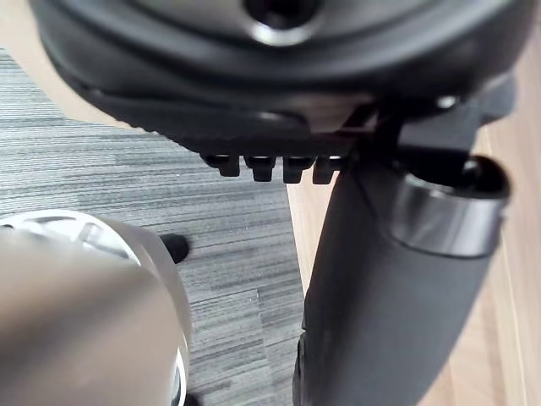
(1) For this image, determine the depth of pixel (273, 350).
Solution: The depth is 60.0 cm.
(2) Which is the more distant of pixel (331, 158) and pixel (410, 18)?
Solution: I'd go with pixel (331, 158).
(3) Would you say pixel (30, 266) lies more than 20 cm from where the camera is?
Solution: no
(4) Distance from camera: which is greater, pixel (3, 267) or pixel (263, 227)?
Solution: That's pixel (263, 227).
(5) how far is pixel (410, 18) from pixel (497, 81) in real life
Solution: It comes to 2.0 cm.
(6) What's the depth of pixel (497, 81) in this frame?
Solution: Estimated at 4.0 cm.
